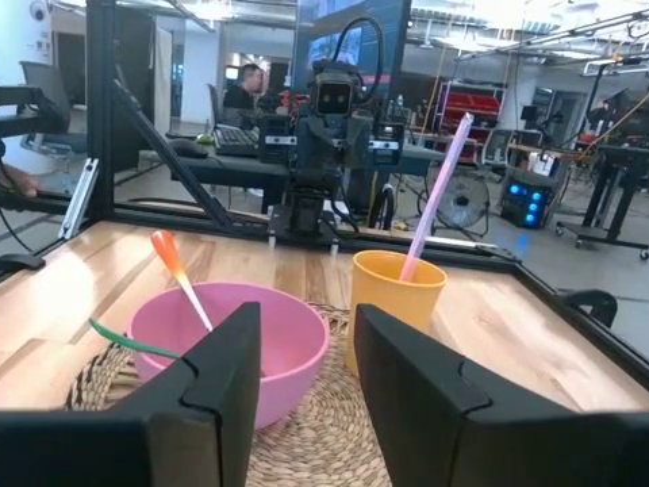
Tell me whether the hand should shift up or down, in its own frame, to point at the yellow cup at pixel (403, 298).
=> Down
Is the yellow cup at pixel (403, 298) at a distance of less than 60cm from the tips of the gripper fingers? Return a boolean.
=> True
